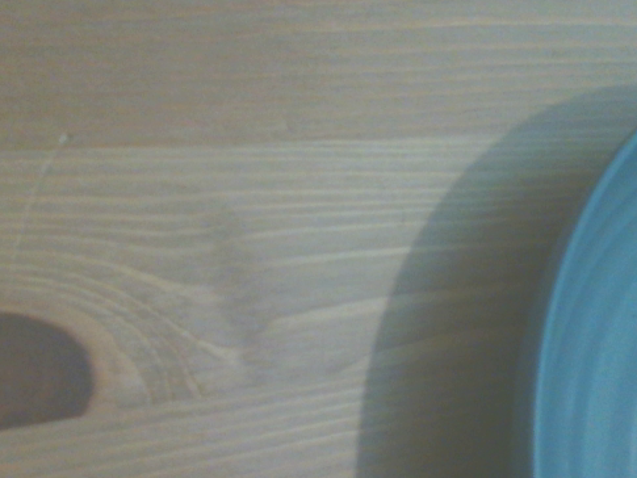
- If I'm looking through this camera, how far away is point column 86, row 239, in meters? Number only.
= 0.139
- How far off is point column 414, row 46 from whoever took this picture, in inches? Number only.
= 6.9
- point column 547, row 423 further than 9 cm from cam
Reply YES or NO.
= YES.
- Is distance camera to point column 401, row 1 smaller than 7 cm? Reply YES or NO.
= NO.
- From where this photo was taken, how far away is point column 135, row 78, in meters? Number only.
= 0.150
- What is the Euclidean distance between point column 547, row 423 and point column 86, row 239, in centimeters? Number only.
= 9.5
